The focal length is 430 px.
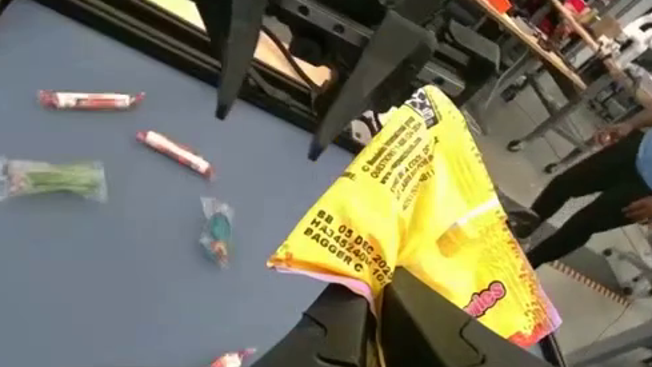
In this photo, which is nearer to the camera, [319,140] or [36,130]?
[319,140]

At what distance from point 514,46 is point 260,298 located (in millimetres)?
3787

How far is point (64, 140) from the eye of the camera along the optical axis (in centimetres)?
36.2

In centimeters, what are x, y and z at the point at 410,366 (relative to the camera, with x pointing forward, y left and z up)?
(7.4, -1.5, -3.2)

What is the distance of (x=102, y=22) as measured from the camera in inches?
18.04

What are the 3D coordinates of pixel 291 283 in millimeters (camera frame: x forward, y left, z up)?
(407, 33, -95)

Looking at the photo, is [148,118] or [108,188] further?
[148,118]

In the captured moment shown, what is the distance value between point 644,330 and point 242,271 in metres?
2.350

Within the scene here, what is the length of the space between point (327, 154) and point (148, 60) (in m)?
0.235

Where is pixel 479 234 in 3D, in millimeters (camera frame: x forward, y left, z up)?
(113, -41, -13)

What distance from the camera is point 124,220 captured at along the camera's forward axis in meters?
0.348

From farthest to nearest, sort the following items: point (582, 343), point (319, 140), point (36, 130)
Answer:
point (582, 343) → point (36, 130) → point (319, 140)

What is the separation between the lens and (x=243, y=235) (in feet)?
1.340

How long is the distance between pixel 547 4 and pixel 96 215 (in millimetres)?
4265

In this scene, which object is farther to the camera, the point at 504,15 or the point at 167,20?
the point at 504,15

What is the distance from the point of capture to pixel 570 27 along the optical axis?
339.7cm

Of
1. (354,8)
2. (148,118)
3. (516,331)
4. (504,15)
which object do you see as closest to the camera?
(516,331)

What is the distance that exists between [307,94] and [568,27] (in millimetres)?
3576

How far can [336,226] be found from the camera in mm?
92

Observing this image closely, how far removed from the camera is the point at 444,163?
11.0 cm

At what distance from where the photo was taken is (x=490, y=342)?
0.065 m

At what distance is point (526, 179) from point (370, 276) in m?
3.617

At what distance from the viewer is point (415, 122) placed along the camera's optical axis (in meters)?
0.107
